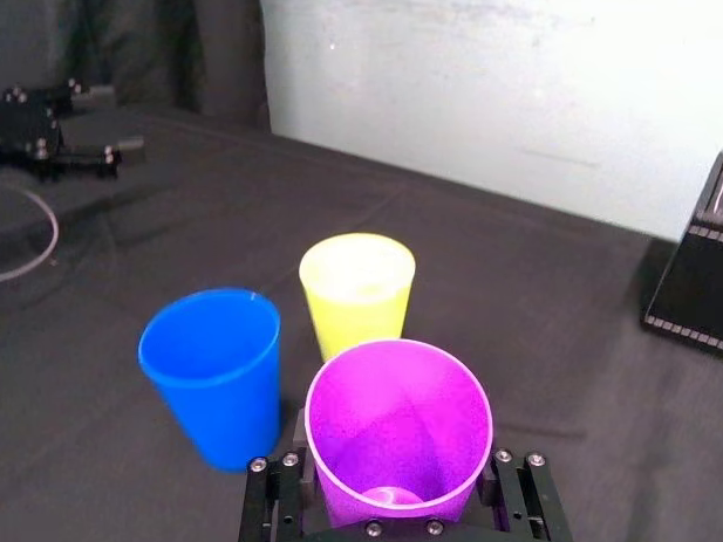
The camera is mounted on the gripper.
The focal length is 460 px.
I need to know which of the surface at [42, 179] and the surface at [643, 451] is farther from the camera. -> the surface at [42, 179]
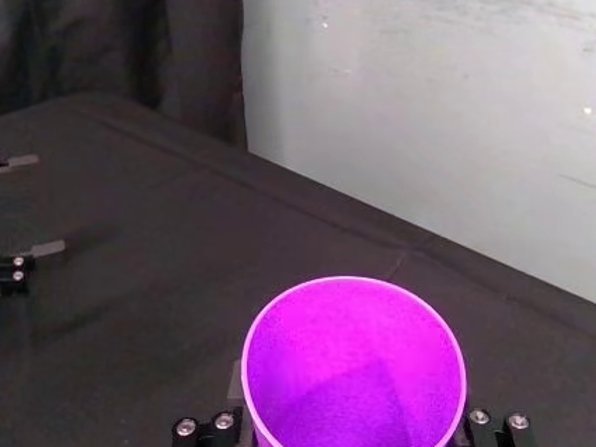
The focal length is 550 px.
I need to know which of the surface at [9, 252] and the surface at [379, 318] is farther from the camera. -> the surface at [9, 252]
